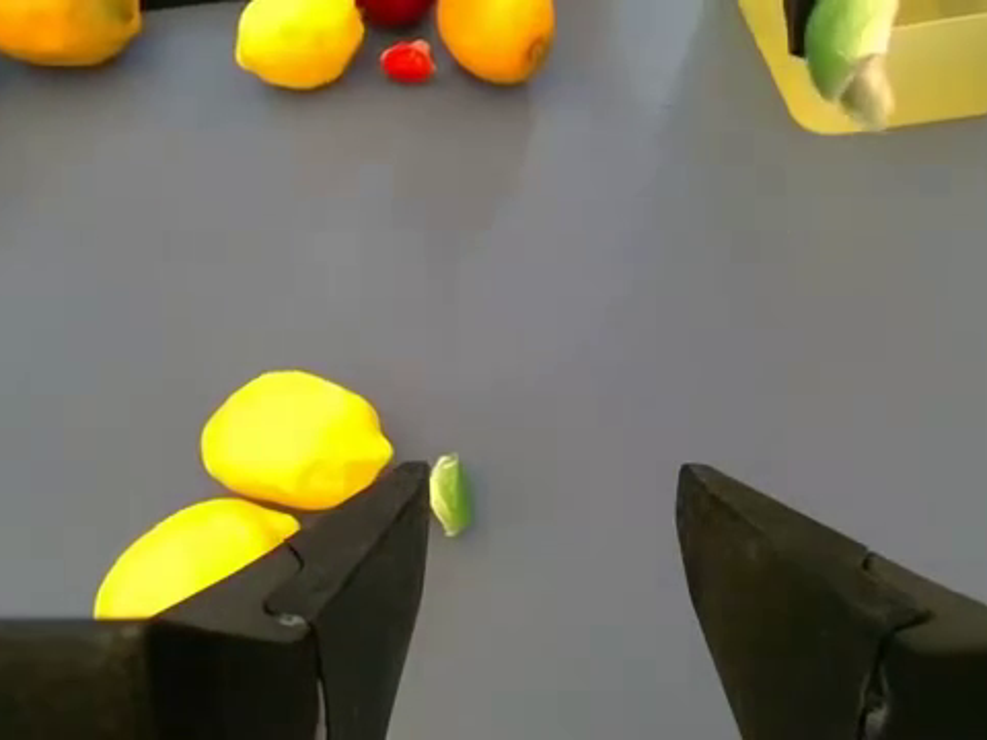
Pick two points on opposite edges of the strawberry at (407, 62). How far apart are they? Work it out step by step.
Actual size ≈ 2.7 cm
Endpoints: (383, 66), (432, 59)
Size in pixels = √((432 - 383)² + (66 - 59)²) = 49 px
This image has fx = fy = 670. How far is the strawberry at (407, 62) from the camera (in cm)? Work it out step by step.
Depth = focal length × actual size / size in pixels = 670 × 2.7 / 49 = 36.9 cm
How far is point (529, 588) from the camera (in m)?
0.250
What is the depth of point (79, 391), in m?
0.296
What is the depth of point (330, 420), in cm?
23.9
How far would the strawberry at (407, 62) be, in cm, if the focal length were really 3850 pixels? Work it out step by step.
Depth = focal length × actual size / size in pixels = 3850 × 2.7 / 49 = 212.1 cm
